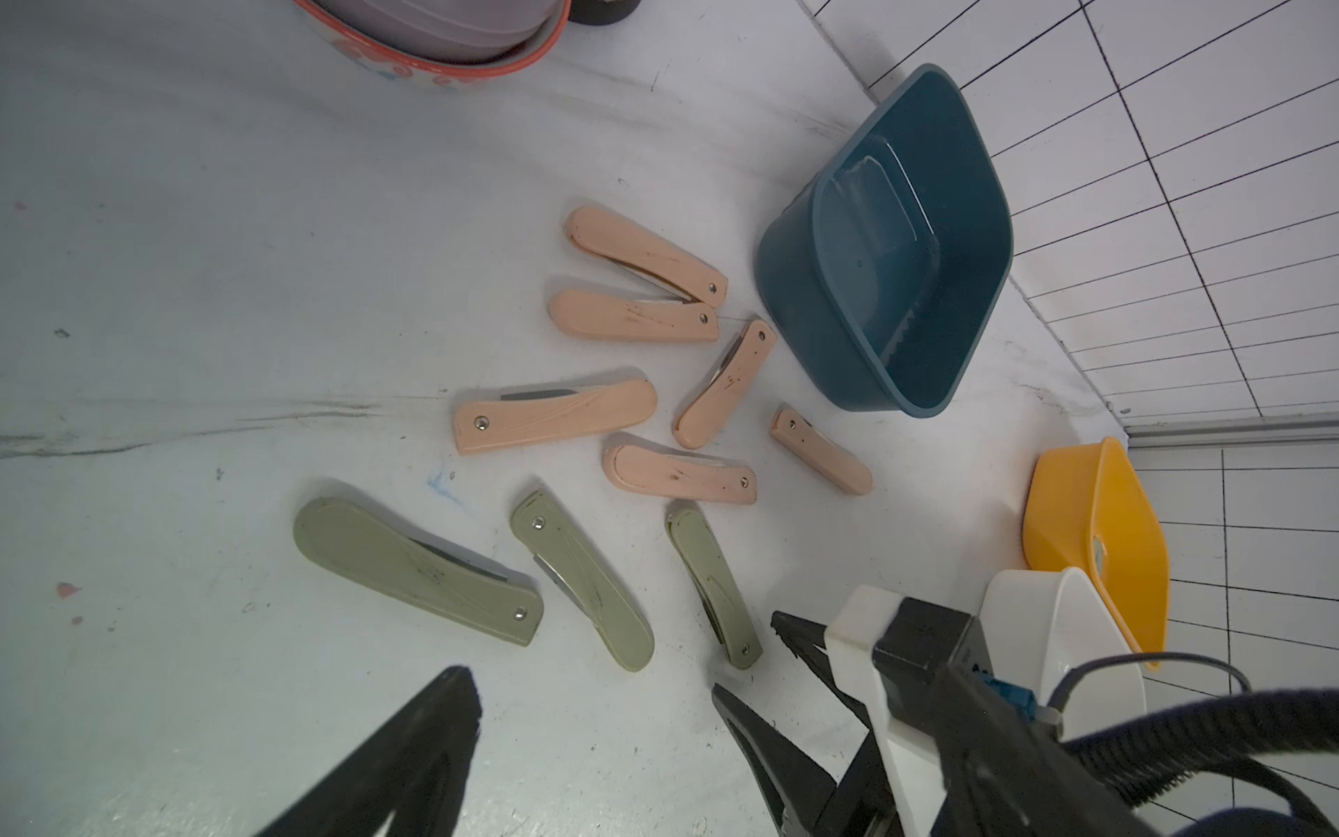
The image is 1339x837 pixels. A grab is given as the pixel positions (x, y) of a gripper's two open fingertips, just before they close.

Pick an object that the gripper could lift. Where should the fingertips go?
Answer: [[685, 379], [761, 504]]

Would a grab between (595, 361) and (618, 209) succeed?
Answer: Yes

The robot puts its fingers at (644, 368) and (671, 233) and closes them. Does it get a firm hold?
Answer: Yes

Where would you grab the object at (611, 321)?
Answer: [[641, 364], [657, 228]]

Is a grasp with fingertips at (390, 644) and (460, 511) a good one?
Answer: Yes

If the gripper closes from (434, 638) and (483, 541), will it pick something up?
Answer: Yes

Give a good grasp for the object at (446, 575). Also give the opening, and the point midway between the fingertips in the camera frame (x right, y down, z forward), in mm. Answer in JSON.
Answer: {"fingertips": [[396, 631], [460, 525]], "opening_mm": 44, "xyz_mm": [-110, 60, 195]}

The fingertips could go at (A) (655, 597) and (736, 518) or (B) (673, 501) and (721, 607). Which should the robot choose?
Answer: A

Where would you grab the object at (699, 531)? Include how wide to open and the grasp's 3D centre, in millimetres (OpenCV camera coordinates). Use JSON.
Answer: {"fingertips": [[685, 612], [737, 562]], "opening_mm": 44, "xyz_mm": [11, 90, 273]}

